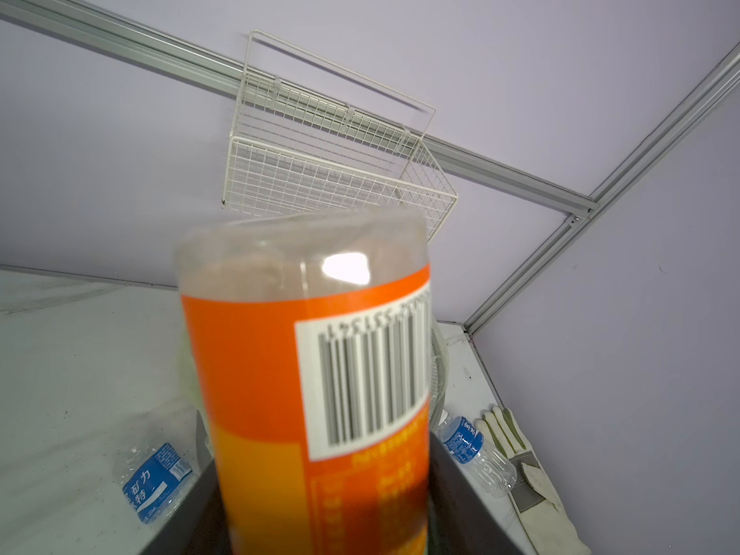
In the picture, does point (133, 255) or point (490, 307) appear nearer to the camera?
point (133, 255)

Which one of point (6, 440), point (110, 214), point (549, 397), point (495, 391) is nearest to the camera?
point (6, 440)

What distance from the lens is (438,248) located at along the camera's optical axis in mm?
697

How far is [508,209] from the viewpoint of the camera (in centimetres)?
66.4

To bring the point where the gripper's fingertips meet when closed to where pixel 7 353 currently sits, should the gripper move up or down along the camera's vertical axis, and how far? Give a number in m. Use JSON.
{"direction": "down", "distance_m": 0.052}

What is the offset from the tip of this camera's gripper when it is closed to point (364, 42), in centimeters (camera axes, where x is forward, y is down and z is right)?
(29.7, -32.7, 0.3)

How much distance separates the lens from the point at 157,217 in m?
0.483

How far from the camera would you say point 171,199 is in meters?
0.470

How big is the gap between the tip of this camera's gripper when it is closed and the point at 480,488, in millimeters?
628

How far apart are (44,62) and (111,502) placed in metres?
0.499

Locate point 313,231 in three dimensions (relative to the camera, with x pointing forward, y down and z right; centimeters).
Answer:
(5.2, -0.7, -1.0)

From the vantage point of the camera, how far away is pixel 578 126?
0.562 meters

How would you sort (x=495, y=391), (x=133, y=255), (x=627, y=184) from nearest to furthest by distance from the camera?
(x=133, y=255) < (x=627, y=184) < (x=495, y=391)

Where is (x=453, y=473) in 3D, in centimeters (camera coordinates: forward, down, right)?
(7.9, 4.4, 1.9)

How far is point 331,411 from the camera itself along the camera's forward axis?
55mm

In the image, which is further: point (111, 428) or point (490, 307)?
point (490, 307)

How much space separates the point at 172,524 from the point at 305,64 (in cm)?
45.1

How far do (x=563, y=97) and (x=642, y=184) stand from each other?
0.260 metres

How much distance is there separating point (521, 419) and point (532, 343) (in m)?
0.170

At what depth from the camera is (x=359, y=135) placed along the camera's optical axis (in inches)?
18.11

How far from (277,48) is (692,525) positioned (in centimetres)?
87.3

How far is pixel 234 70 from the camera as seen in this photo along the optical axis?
362 mm

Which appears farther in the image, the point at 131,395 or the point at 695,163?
the point at 695,163

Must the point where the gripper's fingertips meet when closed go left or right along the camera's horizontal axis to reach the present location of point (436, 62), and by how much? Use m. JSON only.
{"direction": "right", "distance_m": 0.100}

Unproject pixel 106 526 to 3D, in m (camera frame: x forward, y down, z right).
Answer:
(0.337, 0.275, -0.311)

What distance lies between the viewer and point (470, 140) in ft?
1.736

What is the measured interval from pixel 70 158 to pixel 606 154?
881 millimetres
